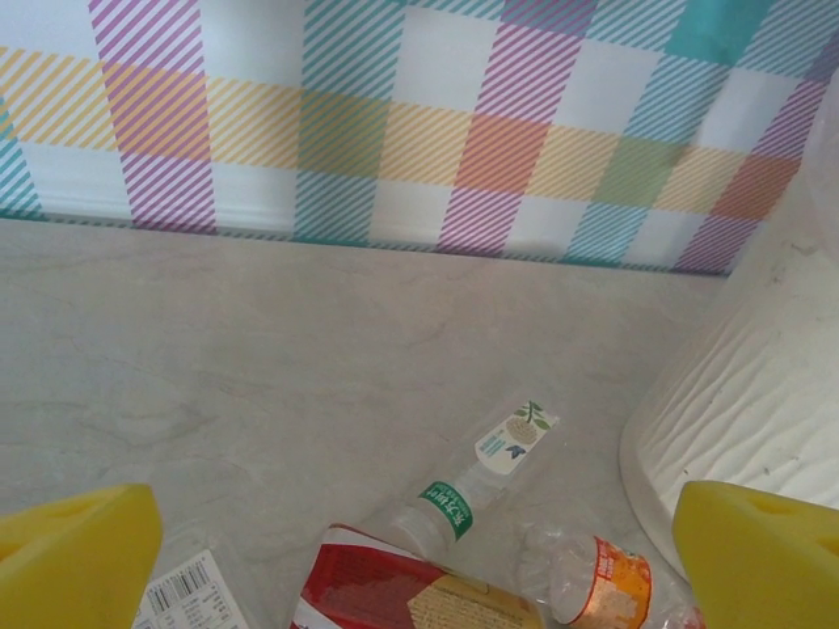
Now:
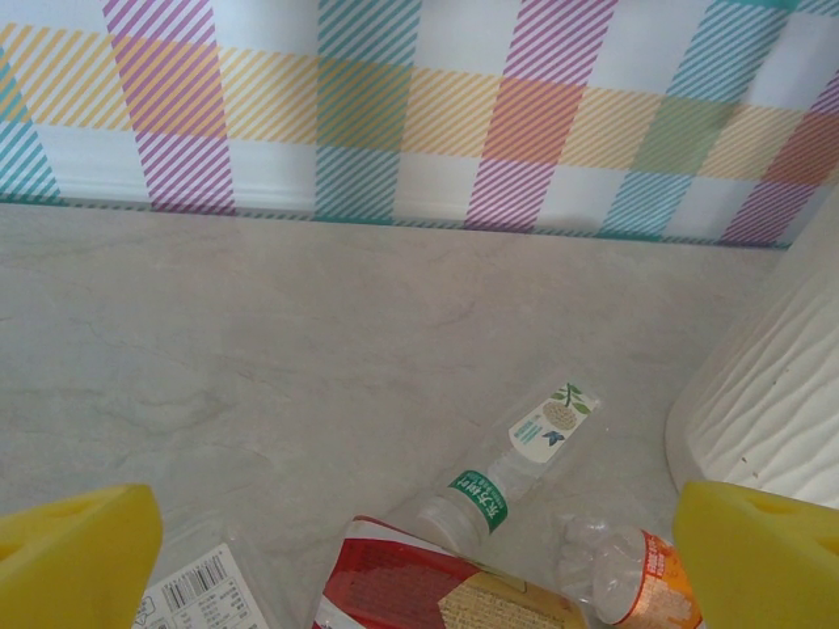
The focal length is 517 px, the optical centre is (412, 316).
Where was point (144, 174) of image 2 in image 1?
[127, 193]
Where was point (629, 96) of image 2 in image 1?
[590, 134]
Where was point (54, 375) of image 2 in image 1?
[35, 388]
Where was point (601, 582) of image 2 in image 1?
[556, 584]
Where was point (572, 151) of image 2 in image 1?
[538, 183]
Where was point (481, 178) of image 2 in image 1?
[453, 205]
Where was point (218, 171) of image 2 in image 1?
[200, 191]
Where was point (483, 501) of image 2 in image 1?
[450, 510]
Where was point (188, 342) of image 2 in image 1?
[169, 358]
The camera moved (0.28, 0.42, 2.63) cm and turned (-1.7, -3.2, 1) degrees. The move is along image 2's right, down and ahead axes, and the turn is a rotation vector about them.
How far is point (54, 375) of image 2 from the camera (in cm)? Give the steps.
In image 1: (35, 388)
Lens distortion: small
With the camera's turn undone = (35, 388) rotated by (1.7, 3.2, -1) degrees = (80, 376)
Parallax in x = 80 − 54 = 26 px
Pixels from centre = 80 − 412 = -332 px
Depth = (focal length × move right − pixels from centre × move ahead) / parallax = (517 × 0.28 − (-332) × 2.63) / 26 = (144.76 − (-873.16)) / 26 = 1017.92 / 26 = 39.2 cm
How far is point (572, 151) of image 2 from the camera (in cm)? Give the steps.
In image 1: (538, 183)
Lens distortion: small
With the camera's turn undone = (538, 183) rotated by (1.7, 3.2, -1) degrees = (568, 162)
Parallax in y = 162 − 151 = 11 px
Pixels from centre = 162 − 316 = -154 px
Depth = (focal length × move down − pixels from centre × move ahead) / parallax = (517 × 0.42 − (-154) × 2.63) / 11 = (217.14 − (-405.02)) / 11 = 622.16 / 11 = 56.6 cm
